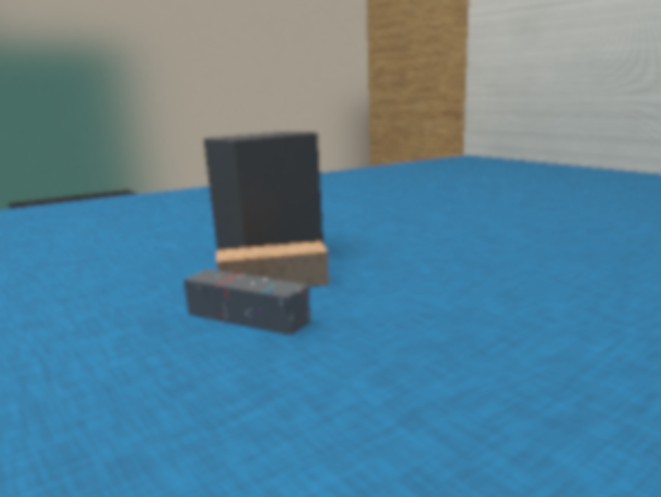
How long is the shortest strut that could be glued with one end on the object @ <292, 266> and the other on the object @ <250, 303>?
0.012 m

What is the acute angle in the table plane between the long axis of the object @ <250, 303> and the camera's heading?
59°

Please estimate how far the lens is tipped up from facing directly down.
75°

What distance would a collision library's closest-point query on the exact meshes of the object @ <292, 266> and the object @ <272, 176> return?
0.009 m

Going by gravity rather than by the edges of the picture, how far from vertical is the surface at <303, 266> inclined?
1°

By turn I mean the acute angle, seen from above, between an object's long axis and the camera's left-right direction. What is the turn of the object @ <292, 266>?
11°

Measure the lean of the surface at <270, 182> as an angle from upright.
0°

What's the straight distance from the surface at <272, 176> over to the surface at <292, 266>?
0.065 m

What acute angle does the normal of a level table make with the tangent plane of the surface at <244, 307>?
0°

